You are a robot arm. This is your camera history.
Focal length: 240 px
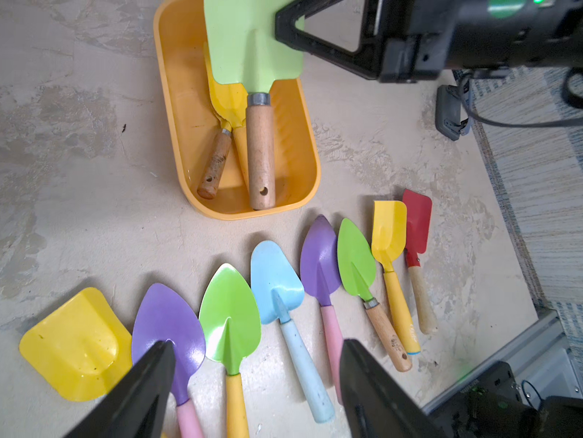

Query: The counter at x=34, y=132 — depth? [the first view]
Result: Its depth is about 21.4 centimeters.
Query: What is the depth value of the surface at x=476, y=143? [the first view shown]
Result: Looks like 57.7 centimeters.
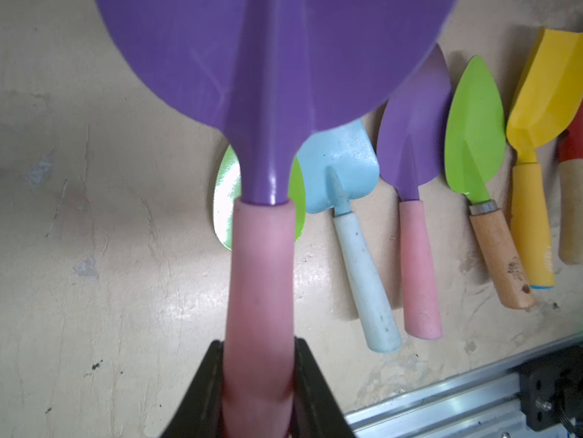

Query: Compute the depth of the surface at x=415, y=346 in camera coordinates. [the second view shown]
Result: Maybe 25.3 centimeters.
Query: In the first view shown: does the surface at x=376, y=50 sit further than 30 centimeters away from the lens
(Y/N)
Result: N.
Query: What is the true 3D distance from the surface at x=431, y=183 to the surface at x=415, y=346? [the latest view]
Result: Straight line: 14.4 centimeters.
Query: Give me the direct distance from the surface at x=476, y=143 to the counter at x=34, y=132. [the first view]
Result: roughly 74.8 centimeters
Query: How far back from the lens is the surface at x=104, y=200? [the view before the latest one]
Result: Estimated at 23.7 centimeters.
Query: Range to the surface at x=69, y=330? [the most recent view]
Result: Roughly 15.8 centimeters from the viewpoint.
